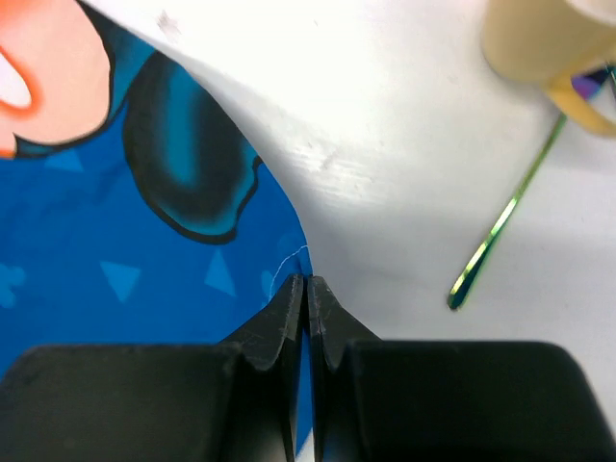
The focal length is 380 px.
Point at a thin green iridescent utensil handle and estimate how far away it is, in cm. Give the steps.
Pixel: (463, 284)
Endpoints: (450, 307), (559, 115)
Size in the image = sqrt((559 - 450)^2 + (307 - 115)^2) = 221 px
True size ≈ 13.8 cm
Depth = focal length * true size / size in the image = 380 * 13.8 / 221 = 23.7 cm
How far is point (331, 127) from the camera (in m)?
0.25
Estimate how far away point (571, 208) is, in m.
0.24
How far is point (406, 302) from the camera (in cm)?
25.3
